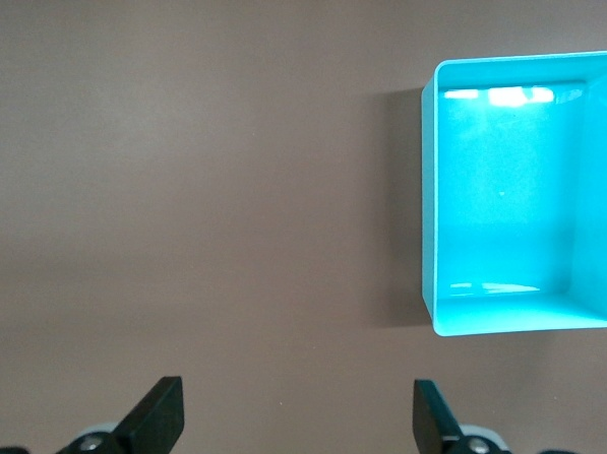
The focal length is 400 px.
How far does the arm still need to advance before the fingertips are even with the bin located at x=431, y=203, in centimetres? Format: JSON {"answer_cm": 33.4}
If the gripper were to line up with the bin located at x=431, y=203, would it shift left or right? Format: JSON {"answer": "right"}
